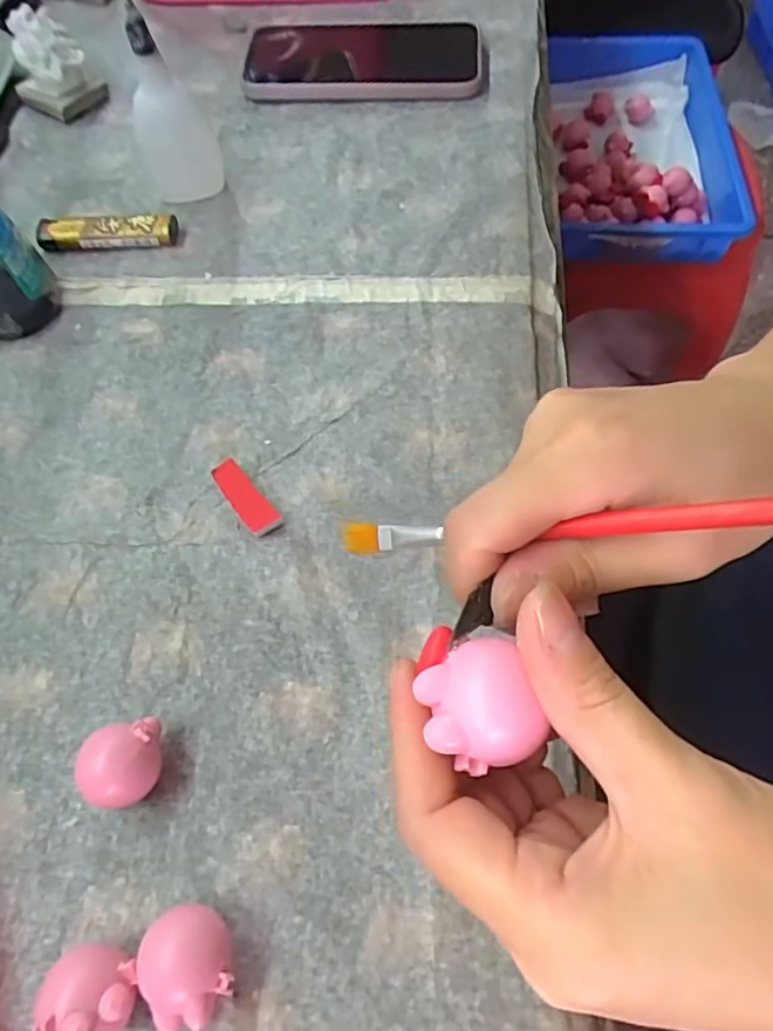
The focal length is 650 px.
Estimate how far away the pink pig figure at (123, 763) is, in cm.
24.3
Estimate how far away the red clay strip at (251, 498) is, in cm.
30.3
